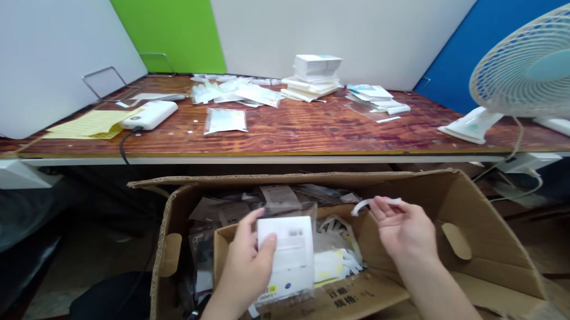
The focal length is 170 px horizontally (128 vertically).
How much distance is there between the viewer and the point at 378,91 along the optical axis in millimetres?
626

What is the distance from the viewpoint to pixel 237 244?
20.6cm

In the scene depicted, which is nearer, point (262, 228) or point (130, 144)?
point (262, 228)

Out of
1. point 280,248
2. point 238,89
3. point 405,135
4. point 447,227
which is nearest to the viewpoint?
point 280,248

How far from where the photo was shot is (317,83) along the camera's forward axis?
0.611 m

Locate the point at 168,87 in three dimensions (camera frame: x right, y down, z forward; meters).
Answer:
(-0.412, -0.340, 0.636)

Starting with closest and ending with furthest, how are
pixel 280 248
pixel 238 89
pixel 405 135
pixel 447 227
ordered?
pixel 280 248 → pixel 447 227 → pixel 405 135 → pixel 238 89

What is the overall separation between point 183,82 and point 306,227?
0.785m

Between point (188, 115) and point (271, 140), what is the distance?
0.856ft

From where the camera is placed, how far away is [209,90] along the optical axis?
583mm

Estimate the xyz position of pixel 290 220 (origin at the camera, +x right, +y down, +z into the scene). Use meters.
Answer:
(0.009, 0.126, 0.262)

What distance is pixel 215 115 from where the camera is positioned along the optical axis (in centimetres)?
46.7

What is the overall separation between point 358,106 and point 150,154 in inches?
24.85

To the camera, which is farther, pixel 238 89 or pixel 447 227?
pixel 238 89

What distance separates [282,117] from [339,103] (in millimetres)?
254

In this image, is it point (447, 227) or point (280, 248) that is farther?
point (447, 227)

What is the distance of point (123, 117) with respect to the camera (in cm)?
39.8

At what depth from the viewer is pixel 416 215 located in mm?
240

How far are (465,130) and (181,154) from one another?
27.83 inches

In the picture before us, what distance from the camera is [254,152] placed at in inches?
14.62

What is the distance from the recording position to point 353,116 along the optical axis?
1.779 feet

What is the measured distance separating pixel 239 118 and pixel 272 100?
163mm

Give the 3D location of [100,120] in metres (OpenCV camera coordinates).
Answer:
(-0.414, -0.117, 0.399)
